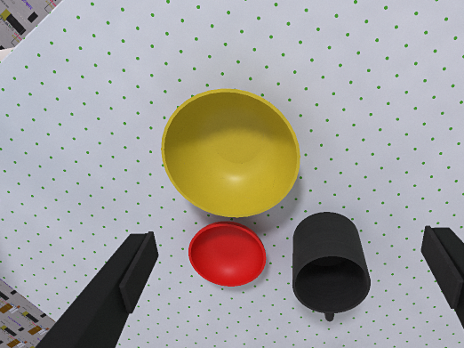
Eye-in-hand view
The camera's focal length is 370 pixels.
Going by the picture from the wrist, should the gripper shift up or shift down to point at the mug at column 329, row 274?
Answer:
down
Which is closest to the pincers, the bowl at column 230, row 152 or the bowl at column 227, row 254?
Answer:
the bowl at column 230, row 152
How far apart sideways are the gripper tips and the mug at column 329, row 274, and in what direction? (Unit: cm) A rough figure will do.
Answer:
6cm to the right
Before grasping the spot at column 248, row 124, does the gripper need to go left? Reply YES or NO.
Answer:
YES
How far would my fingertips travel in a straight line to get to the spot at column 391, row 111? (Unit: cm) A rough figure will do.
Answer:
30cm
